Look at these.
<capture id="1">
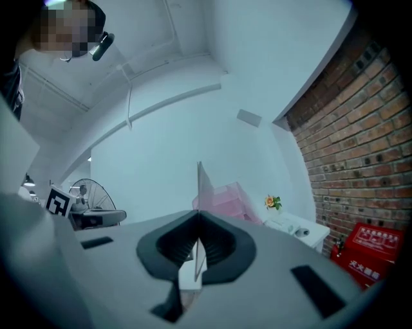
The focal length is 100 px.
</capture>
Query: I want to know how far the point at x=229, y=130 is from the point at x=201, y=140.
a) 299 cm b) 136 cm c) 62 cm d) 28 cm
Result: d) 28 cm
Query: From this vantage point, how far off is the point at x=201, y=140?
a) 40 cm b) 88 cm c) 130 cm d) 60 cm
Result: b) 88 cm
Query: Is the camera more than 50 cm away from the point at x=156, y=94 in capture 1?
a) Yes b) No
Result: a) Yes
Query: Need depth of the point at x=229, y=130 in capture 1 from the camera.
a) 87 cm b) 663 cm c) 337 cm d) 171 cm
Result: a) 87 cm
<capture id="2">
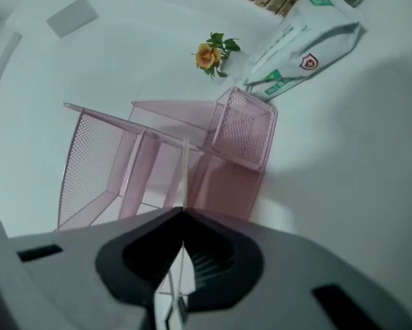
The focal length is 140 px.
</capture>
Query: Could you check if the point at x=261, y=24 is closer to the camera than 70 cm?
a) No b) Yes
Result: b) Yes
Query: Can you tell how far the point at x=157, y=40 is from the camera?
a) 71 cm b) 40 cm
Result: b) 40 cm
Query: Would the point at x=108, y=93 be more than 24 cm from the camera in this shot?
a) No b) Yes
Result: b) Yes
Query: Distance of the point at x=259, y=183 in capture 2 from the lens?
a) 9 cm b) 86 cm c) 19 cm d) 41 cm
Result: c) 19 cm
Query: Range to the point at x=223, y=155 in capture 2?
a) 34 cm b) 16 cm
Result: b) 16 cm
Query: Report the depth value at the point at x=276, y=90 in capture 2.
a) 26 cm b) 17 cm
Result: b) 17 cm
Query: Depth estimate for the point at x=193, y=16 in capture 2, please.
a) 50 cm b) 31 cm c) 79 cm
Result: b) 31 cm
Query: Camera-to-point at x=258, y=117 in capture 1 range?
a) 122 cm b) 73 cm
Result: b) 73 cm
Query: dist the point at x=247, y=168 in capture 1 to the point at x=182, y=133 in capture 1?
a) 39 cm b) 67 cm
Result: b) 67 cm
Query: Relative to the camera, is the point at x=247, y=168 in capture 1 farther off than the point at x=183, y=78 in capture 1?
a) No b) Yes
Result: a) No
